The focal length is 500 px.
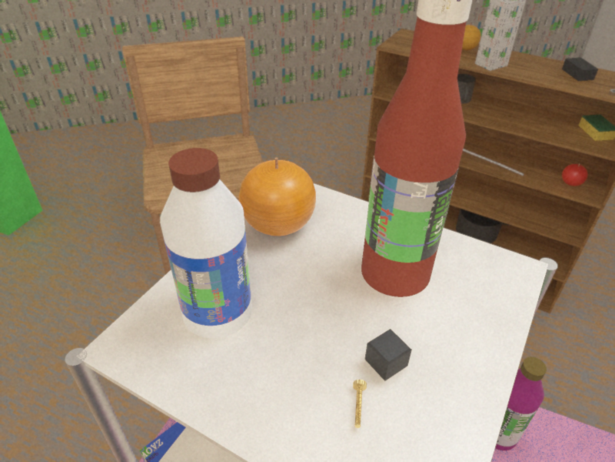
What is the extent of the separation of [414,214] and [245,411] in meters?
0.178

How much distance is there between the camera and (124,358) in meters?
0.364

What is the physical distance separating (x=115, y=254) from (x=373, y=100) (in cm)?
126.2

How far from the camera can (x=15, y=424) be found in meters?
1.574

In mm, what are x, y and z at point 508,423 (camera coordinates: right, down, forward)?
(293, 279, 729)

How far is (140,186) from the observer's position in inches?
99.74

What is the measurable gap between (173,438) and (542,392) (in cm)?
52.2

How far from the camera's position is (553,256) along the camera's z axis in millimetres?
1922

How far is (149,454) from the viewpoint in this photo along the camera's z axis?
27.24 inches

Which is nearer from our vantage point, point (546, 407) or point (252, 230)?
point (252, 230)

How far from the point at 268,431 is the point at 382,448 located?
0.073 metres

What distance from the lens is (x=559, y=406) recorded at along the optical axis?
5.400 feet

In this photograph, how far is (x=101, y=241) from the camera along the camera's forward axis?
7.288 ft

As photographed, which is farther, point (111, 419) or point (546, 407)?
point (546, 407)

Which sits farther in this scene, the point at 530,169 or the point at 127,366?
the point at 530,169

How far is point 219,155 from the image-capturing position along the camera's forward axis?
75.37 inches

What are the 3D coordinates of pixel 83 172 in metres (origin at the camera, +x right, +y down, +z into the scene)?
(-1.176, -0.309, 2.625)
